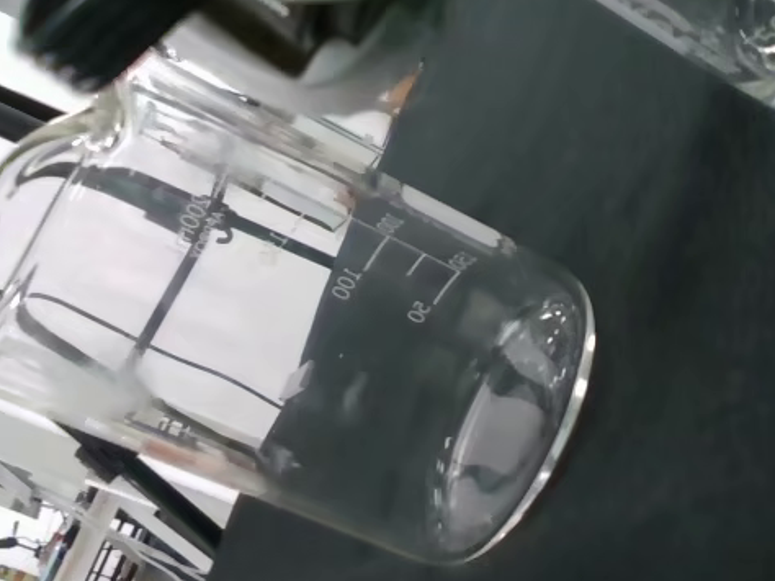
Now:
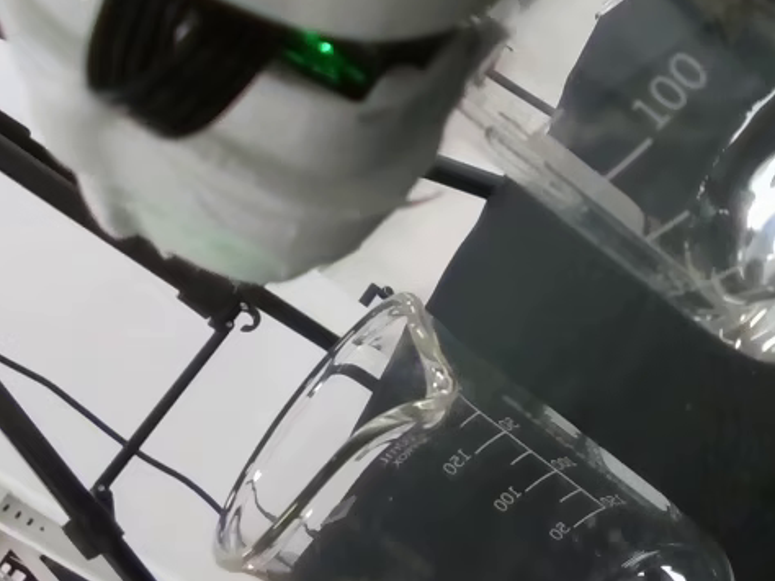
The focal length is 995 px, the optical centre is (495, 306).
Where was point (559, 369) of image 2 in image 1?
[476, 171]
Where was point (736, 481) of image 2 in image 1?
[608, 214]
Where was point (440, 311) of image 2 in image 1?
[394, 162]
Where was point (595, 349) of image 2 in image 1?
[504, 137]
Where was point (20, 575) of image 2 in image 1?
[128, 528]
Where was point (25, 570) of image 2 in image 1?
[136, 524]
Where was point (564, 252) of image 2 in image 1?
[488, 56]
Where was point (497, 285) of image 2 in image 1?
[436, 115]
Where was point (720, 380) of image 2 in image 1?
[602, 116]
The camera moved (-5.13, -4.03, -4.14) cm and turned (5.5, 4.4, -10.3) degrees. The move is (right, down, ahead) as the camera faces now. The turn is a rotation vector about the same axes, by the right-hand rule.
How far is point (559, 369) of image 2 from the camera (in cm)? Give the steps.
Match in image 1: (476, 171)
Lens distortion: small
Corrected for the turn = (476, 171) rotated by (-5.5, -4.4, 10.3) degrees = (416, 258)
Disparity in x = 416 - 559 = -143 px
Pixels from centre = 416 - 495 = -79 px
Depth = (focal length * move right - pixels from centre * move ahead) / disparity = (995 * (-5.13) - (-79) * (-4.14)) / (-143) = (-5104.35 - 327.06) / (-143) = -5431.41 / (-143) = 38.0 cm
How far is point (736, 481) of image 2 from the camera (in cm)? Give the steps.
Match in image 1: (608, 214)
Lens distortion: small
Corrected for the turn = (608, 214) rotated by (-5.5, -4.4, 10.3) degrees = (537, 324)
Disparity in x = 537 - 736 = -199 px
Pixels from centre = 537 - 495 = 42 px
Depth = (focal length * move right - pixels from centre * move ahead) / disparity = (995 * (-5.13) - 42 * (-4.14)) / (-199) = (-5104.35 - (-173.88)) / (-199) = -4930.47 / (-199) = 24.8 cm
